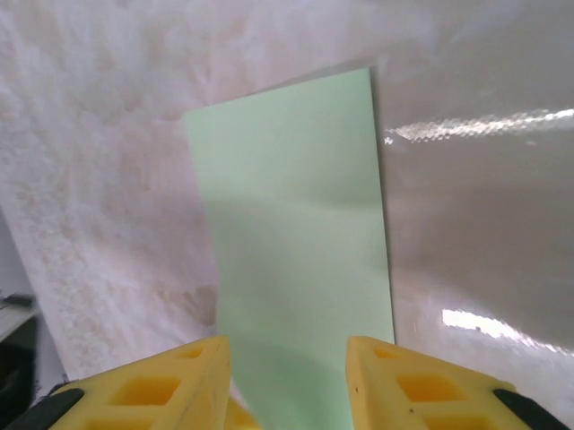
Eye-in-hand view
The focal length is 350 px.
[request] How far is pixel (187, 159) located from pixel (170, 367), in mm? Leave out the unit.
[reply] 111
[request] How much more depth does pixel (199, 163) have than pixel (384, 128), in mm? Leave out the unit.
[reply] 60
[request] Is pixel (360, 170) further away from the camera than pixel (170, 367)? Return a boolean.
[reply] true
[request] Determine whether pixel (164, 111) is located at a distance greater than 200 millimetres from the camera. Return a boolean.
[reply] false
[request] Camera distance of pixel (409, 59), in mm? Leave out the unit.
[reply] 89
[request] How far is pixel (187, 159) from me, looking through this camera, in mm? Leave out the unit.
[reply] 164
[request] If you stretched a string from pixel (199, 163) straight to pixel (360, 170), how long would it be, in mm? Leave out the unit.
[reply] 81
